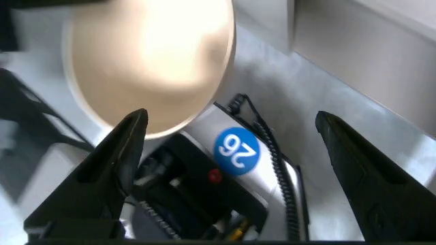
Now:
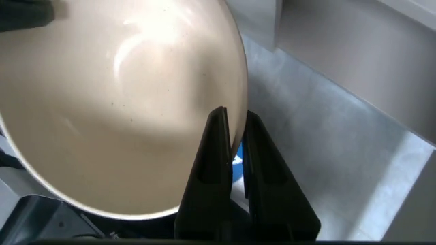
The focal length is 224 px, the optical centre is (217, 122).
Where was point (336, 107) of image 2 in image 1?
[350, 109]
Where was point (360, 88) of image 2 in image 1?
[373, 91]
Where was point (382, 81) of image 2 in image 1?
[395, 84]
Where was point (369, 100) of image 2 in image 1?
[382, 102]
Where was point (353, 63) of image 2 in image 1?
[367, 66]
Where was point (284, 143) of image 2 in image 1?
[298, 143]
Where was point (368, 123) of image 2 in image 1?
[383, 125]
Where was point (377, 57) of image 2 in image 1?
[390, 61]
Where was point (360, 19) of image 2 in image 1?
[374, 24]
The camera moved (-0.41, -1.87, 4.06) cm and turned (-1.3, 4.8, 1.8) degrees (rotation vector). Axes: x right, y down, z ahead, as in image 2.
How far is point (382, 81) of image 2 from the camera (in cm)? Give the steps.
In image 1: (395, 84)
Lens distortion: small
Without the rotation = (395, 84) rotated by (1.3, -4.8, -1.8) degrees = (366, 76)
Disparity in x = 366 - 382 = -16 px
Pixels from centre = 366 - 217 = 149 px
Depth = (focal length * move right - pixels from centre * move ahead) / disparity = (224 * (-0.41) - 149 * 4.06) / (-16) = (-91.84 - 604.94) / (-16) = -696.78 / (-16) = 43.5 cm
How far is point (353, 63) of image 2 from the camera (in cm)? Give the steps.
In image 1: (367, 66)
Lens distortion: small
Without the rotation = (367, 66) rotated by (1.3, -4.8, -1.8) degrees = (340, 59)
Disparity in x = 340 - 353 = -13 px
Pixels from centre = 340 - 217 = 123 px
Depth = (focal length * move right - pixels from centre * move ahead) / disparity = (224 * (-0.41) - 123 * 4.06) / (-13) = (-91.84 - 499.38) / (-13) = -591.22 / (-13) = 45.5 cm
